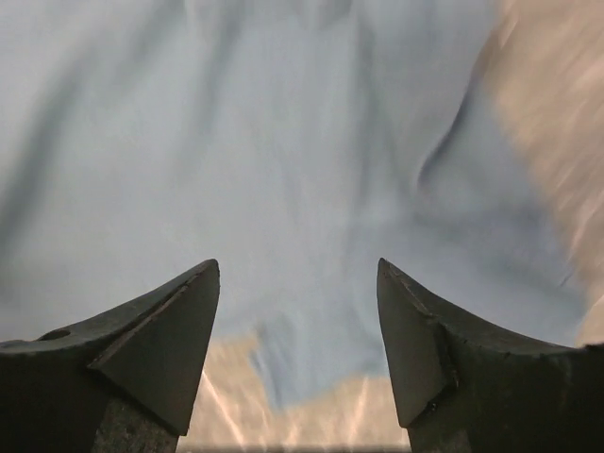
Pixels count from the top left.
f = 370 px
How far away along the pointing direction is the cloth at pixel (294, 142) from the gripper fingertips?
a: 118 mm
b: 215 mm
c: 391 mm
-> a: 118 mm
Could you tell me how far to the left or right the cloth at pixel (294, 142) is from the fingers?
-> left by 5 mm
